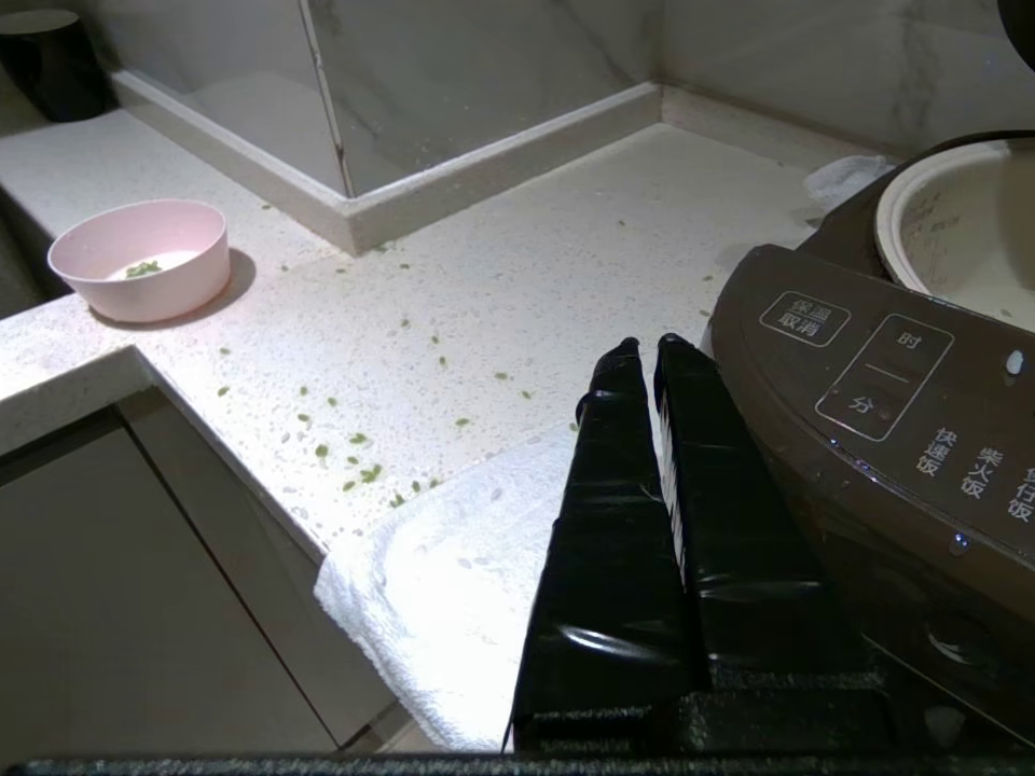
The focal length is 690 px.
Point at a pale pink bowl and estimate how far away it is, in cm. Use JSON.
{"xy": [167, 233], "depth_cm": 56.5}
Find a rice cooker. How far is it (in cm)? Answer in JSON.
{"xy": [1002, 357], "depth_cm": 17.6}
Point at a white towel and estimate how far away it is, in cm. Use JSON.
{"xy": [426, 583], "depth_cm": 34.6}
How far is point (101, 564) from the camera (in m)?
0.576
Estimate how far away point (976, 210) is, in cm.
35.8
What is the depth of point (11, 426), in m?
0.461
